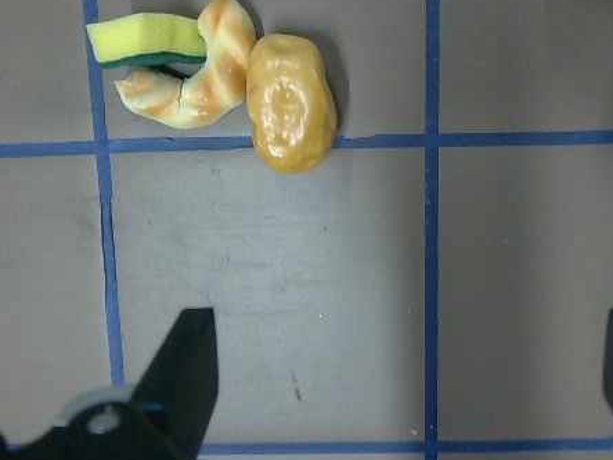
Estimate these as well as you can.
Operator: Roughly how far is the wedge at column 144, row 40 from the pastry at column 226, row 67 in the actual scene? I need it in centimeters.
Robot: 5.4 centimeters or so.
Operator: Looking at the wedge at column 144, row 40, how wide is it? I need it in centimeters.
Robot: Just about 3.3 centimeters.
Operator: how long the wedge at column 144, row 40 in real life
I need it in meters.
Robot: Approximately 0.072 meters.
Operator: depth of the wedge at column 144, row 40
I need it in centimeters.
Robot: Roughly 40.1 centimeters.
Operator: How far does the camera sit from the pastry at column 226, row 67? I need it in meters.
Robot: Estimated at 0.428 meters.
